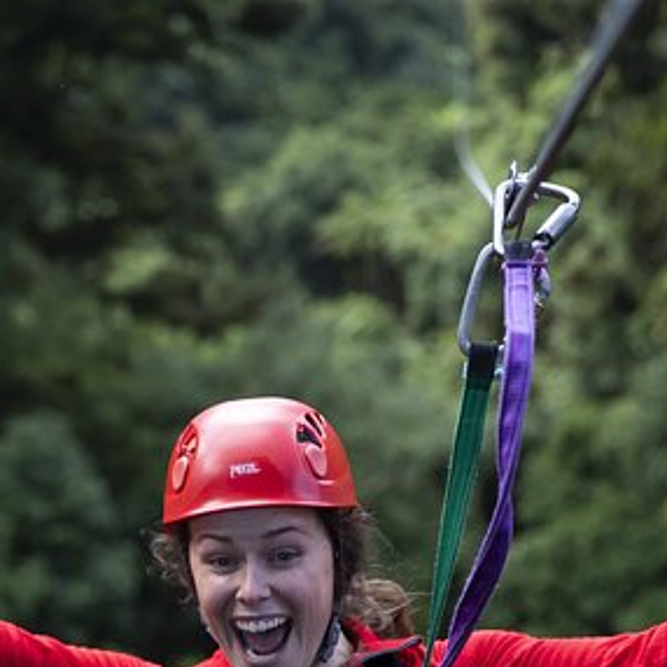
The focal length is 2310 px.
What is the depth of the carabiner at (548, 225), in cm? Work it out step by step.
Edge pixels: (492, 210), (580, 210)
Real size: about 11.6 cm
Size in pixels = 580 - 492 = 88 px
Distance = focal length * real size / size in pixels = 2310 * 11.6 / 88 = 304.5 cm
